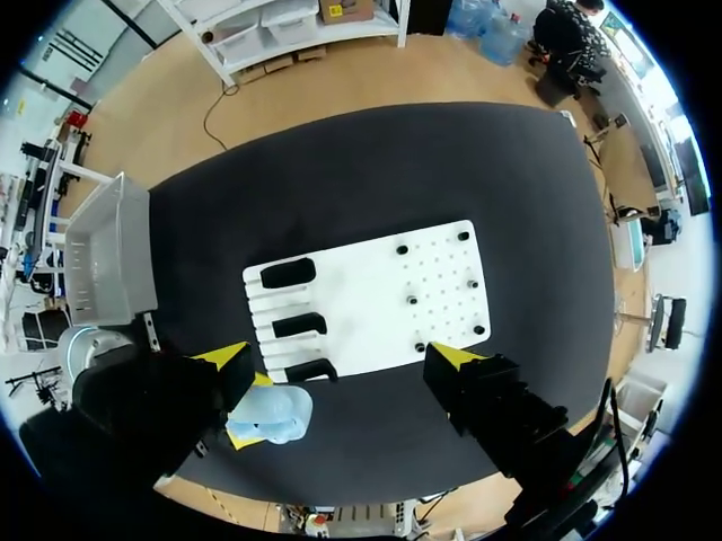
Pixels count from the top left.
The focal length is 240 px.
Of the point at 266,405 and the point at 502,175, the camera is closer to the point at 266,405.
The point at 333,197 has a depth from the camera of 11.3 inches.
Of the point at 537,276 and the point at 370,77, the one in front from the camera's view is the point at 537,276.
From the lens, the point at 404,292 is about 10.7 inches away.
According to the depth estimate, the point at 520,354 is 10.3 inches from the camera.
